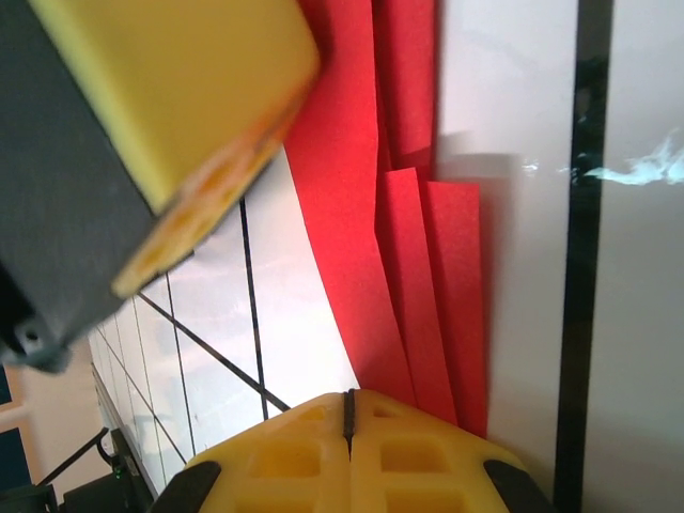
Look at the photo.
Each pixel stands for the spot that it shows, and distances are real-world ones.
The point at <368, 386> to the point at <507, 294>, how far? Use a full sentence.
The point at <507, 294> lies at a distance from the point at <368, 386> of about 41 millimetres.
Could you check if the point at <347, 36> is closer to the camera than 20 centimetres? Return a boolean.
True
